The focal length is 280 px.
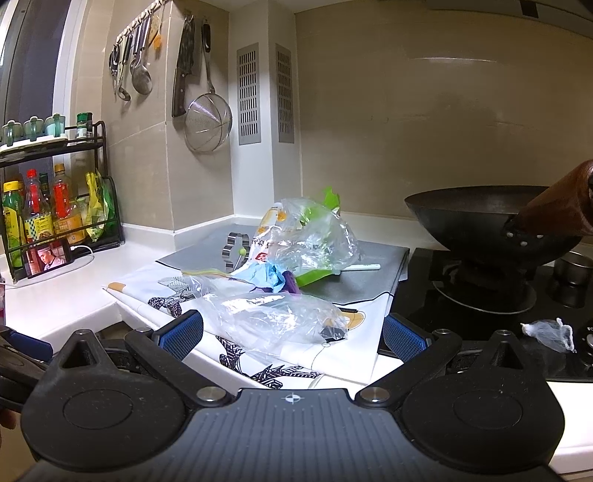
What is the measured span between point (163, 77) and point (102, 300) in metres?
0.525

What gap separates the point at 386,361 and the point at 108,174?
95.6cm

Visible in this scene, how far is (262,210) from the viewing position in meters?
0.759

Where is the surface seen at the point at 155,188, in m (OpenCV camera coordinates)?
(-0.357, -0.152, 0.634)

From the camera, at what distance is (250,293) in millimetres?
337

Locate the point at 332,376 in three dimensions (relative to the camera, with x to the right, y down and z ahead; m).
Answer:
(0.035, 0.121, 0.241)

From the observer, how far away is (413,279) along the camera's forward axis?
441 mm

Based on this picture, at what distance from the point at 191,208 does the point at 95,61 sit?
30.58 inches

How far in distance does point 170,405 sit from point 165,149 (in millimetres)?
657

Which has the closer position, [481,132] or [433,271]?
[433,271]

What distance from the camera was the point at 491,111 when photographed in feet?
1.642

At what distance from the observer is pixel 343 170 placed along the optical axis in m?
0.754

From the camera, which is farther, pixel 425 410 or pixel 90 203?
pixel 90 203

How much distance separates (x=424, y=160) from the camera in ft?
2.068

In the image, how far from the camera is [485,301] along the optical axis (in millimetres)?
328

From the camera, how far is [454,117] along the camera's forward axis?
557mm

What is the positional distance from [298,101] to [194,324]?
0.799 metres

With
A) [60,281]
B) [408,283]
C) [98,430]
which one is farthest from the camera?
[60,281]

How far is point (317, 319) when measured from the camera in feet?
1.009

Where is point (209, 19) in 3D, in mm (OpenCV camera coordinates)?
(-246, -659, 564)

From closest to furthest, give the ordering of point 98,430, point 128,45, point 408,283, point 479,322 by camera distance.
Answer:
point 98,430 → point 479,322 → point 408,283 → point 128,45

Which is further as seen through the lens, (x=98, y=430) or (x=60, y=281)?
(x=60, y=281)

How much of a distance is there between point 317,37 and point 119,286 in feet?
2.747
